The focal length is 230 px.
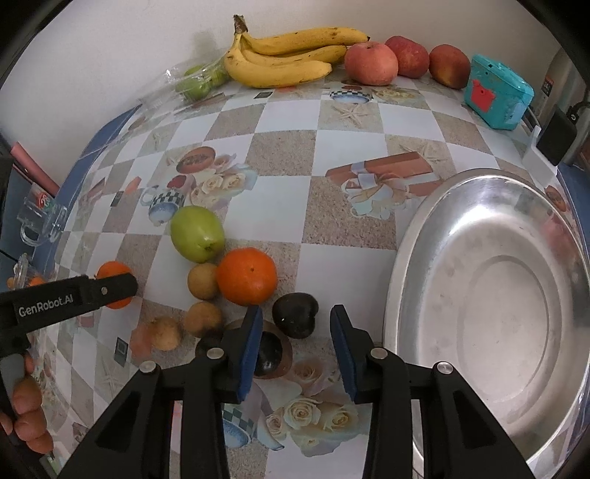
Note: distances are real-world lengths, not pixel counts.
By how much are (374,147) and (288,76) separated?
166 mm

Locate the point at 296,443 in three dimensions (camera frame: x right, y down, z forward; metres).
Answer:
(0.002, 0.119, 0.105)

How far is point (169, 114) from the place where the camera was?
29.4cm

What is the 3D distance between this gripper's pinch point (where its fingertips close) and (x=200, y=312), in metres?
0.06

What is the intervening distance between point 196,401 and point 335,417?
9.7 cm

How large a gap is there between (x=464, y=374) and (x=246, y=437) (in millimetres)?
149

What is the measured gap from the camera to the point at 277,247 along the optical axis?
15.9cm

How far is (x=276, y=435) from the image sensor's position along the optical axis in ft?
0.36

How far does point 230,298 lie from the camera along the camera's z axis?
13.1 cm

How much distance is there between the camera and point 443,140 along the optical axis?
0.559 feet

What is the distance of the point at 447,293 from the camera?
124 millimetres

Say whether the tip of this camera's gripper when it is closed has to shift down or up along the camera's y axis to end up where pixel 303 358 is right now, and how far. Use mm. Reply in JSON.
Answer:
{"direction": "down", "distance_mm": 28}

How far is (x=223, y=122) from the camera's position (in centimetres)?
23.5

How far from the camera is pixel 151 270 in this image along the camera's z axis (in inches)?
6.84

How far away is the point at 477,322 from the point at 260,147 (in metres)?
0.24

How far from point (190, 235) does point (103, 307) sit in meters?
0.15

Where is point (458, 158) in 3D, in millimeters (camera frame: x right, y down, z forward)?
(158, -91, 160)

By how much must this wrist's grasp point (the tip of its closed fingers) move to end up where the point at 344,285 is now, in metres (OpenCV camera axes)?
(0.031, -0.016, 0.012)

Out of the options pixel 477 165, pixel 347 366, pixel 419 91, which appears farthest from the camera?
pixel 419 91

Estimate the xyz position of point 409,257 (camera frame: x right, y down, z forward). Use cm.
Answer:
(6.0, 0.2, 10.8)

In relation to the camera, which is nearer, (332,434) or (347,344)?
(347,344)

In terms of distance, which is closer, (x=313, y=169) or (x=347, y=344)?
(x=347, y=344)

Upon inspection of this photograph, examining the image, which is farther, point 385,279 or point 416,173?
point 416,173

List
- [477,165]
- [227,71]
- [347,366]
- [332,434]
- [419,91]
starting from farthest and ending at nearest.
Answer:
1. [227,71]
2. [419,91]
3. [477,165]
4. [332,434]
5. [347,366]

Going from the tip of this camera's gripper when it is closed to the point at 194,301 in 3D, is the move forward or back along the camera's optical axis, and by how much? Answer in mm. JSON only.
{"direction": "forward", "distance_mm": 25}

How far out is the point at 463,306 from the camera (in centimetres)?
11.8

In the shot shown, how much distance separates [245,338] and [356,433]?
3.78 inches
